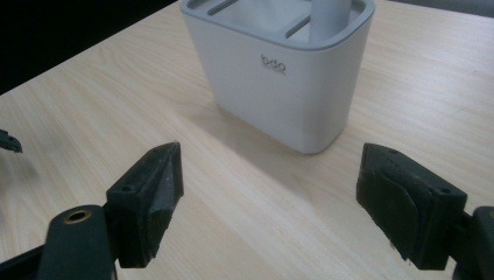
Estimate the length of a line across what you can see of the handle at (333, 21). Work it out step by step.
Physical size ~ 2.3 cm
Endpoints: (310, 21), (347, 21)
Size in pixels = 347 - 310 = 37 px
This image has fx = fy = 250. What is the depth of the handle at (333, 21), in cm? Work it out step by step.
Distance = focal length * physical size / size in pixels = 250 * 2.3 / 37 = 15.5 cm
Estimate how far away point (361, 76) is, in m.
0.291
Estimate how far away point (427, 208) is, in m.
0.066
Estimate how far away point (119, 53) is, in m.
0.413
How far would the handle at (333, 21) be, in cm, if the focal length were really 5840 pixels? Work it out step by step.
Distance = focal length * physical size / size in pixels = 5840 * 2.3 / 37 = 363.0 cm
